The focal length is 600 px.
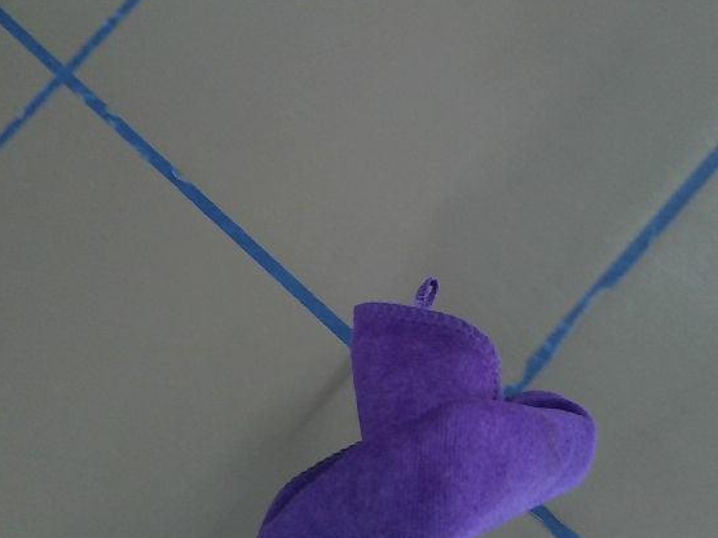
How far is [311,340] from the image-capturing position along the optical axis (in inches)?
15.42

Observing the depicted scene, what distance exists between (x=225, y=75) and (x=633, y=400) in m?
0.354

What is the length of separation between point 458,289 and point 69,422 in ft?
0.906

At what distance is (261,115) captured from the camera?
432 millimetres

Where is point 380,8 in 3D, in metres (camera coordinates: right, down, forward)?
(0.016, -0.189, 0.438)

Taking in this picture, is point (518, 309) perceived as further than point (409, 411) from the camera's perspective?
Yes

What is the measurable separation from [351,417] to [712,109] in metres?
0.307

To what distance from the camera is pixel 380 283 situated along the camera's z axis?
39.4cm

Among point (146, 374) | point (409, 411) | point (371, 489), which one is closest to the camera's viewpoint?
point (371, 489)

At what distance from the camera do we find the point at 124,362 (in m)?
0.406

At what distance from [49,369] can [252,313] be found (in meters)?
0.148

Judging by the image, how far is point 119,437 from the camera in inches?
15.55

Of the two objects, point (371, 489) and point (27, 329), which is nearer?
point (371, 489)

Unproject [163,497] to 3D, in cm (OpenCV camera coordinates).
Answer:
(-12.6, 14.8, 38.3)

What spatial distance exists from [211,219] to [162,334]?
8.6cm

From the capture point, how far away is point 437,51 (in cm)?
42.4

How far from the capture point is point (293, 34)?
443mm

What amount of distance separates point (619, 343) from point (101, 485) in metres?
0.344

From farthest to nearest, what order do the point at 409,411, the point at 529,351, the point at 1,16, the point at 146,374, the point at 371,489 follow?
the point at 1,16 → the point at 146,374 → the point at 529,351 → the point at 409,411 → the point at 371,489

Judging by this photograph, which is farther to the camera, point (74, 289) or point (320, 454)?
point (74, 289)

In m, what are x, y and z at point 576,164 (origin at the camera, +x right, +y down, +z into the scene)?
(0.142, -0.068, 0.394)

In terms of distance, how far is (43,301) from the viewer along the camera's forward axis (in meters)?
0.423

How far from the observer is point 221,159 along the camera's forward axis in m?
0.429
